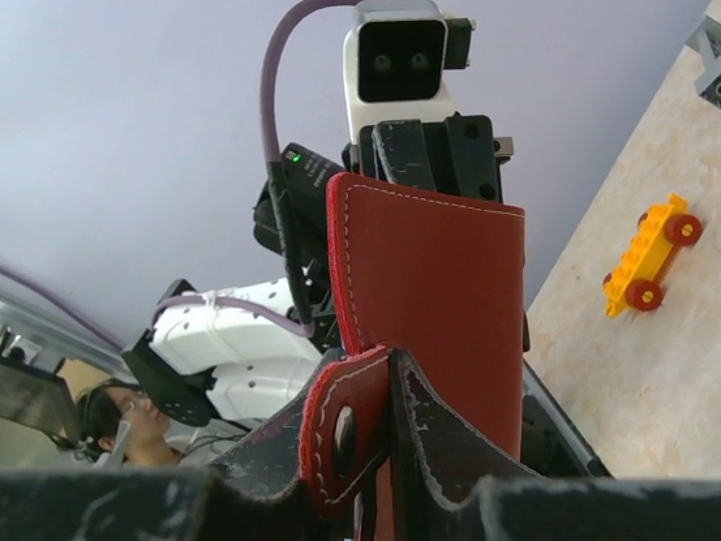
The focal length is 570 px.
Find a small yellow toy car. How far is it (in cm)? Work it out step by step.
Position in the image: (669, 230)
Edges: (619, 313), (685, 201)
Size in the image = √((685 - 619)² + (313 - 201)²) = 130 px
Physical size ≈ 11.3 cm
Distance from the camera = focal length · physical size / size in the image = 570 · 11.3 / 130 = 49.5 cm
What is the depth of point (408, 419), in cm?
9.4
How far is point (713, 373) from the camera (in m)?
0.39
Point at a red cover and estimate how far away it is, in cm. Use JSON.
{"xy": [426, 247], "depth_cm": 15.1}
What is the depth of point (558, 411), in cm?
55.2
